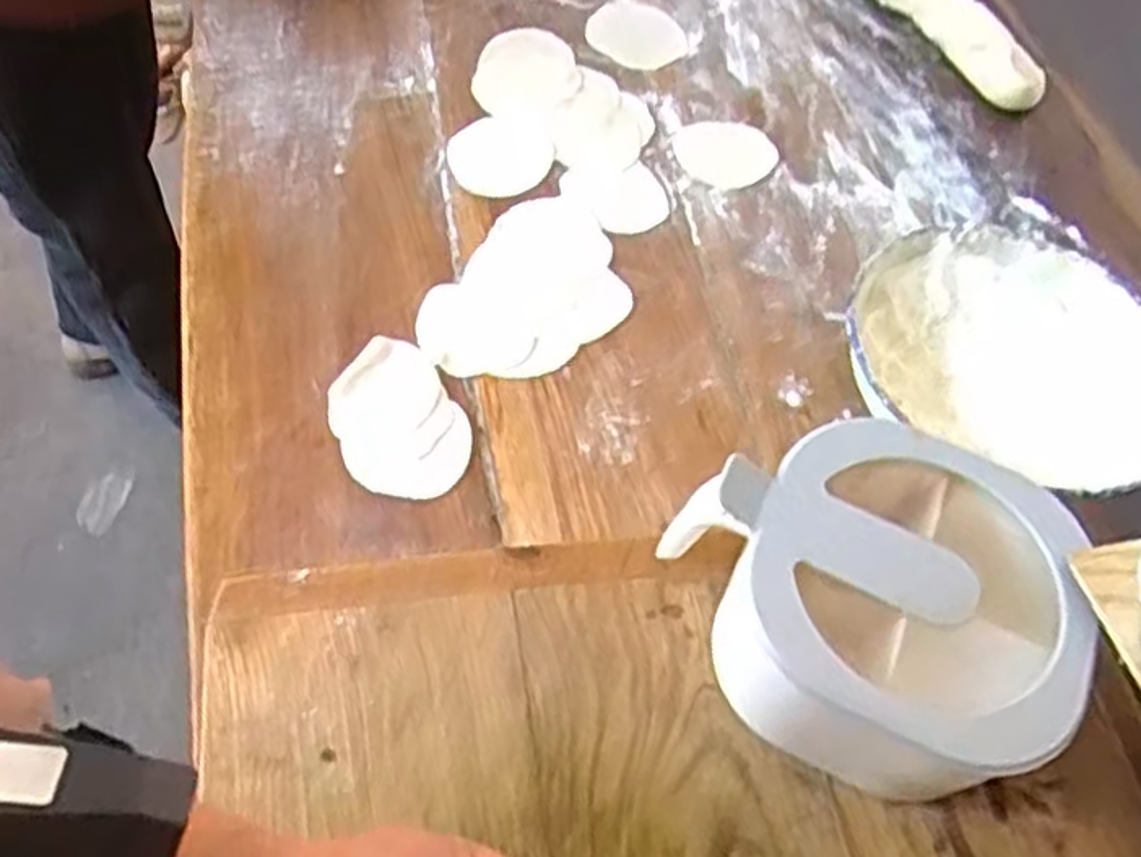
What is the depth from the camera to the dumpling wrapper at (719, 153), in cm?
74.0
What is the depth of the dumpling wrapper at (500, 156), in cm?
71.3
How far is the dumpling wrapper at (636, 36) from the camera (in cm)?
80.8
